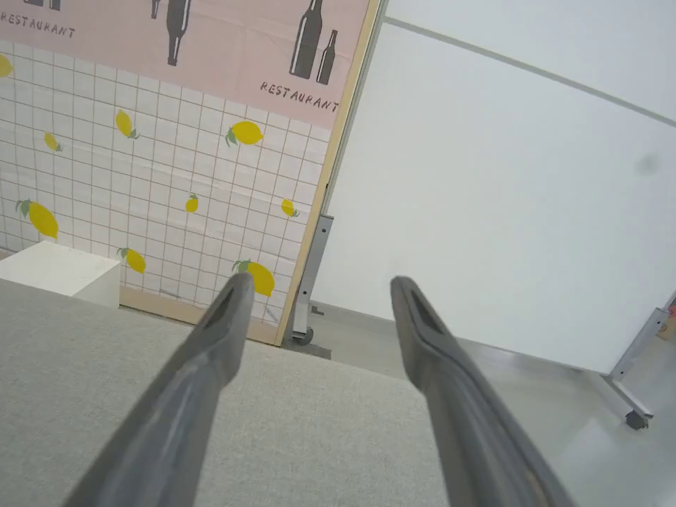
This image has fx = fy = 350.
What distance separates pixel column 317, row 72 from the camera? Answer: 73.9 cm.
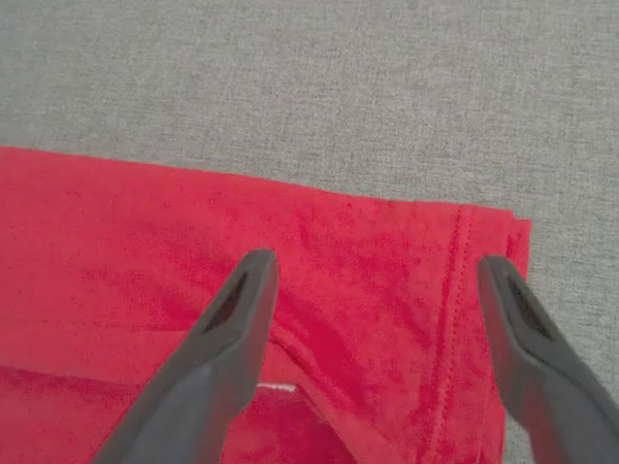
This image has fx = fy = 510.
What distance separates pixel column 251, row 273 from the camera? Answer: 10.0 cm.
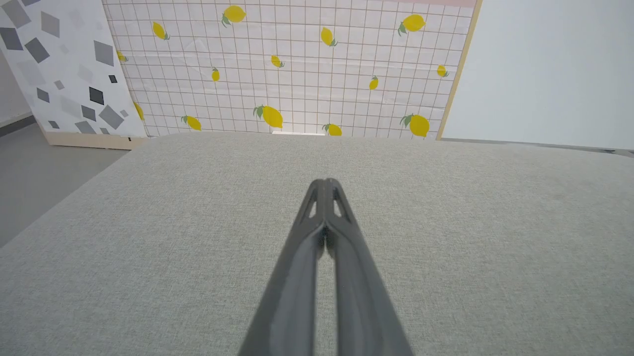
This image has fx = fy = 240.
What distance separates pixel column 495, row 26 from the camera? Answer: 91.3 cm.
